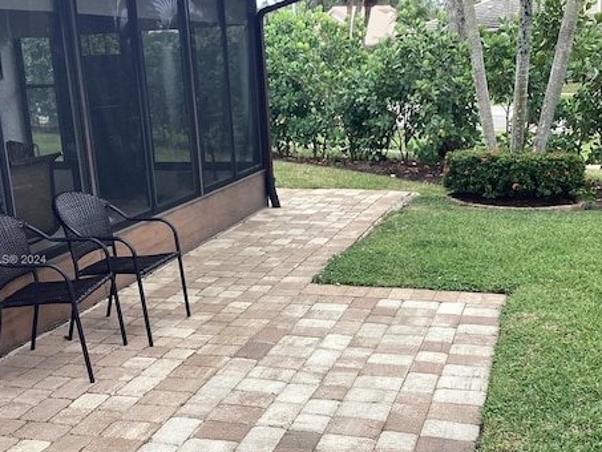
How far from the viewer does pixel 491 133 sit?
29.8 feet

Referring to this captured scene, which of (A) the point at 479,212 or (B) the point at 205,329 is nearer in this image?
(B) the point at 205,329

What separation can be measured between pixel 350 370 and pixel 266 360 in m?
0.48

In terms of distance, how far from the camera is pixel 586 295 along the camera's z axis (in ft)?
16.4

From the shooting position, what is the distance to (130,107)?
5.95 metres

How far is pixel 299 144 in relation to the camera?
40.3 ft

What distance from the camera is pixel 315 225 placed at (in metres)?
7.75

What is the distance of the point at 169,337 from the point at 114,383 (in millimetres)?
727

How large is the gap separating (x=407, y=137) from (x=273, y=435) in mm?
8472

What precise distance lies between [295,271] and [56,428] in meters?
2.86

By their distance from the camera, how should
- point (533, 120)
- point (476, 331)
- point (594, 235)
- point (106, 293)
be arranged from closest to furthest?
point (476, 331)
point (106, 293)
point (594, 235)
point (533, 120)

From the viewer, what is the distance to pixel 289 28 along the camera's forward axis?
513 inches

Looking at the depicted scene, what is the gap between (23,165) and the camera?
4730mm

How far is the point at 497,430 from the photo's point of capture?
3250 millimetres

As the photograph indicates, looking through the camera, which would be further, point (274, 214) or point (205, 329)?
point (274, 214)

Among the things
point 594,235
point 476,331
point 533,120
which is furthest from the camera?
point 533,120

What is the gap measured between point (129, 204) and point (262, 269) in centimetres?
117

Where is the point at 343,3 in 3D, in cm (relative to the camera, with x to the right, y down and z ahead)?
(266, -1387, 4815)

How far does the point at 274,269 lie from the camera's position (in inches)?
241

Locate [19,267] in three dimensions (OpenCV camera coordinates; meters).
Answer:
(-1.47, 0.22, 3.95)

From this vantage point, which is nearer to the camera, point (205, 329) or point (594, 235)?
point (205, 329)

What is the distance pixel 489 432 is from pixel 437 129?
7703 millimetres

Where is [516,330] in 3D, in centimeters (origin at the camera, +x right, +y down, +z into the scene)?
(127, 61, 444)
